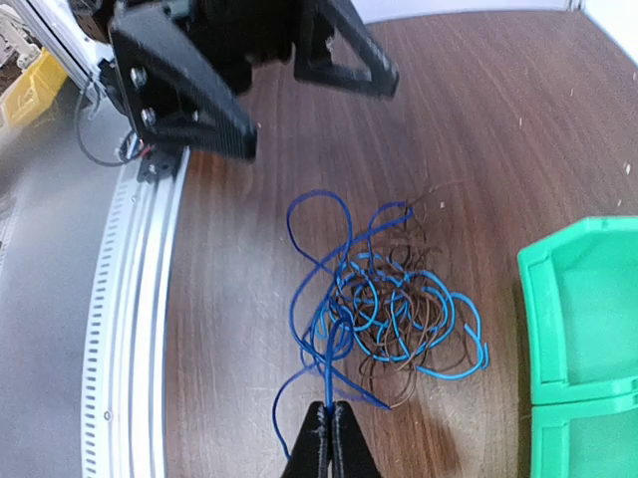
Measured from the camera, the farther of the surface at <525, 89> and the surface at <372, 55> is the surface at <525, 89>.
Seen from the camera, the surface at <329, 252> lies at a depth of 31cm.
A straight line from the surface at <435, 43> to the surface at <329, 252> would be 35cm long.
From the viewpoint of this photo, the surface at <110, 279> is 36cm away.
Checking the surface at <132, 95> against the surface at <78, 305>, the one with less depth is the surface at <132, 95>.
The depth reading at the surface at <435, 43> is 41cm.
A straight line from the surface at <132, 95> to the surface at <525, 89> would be 42cm long.
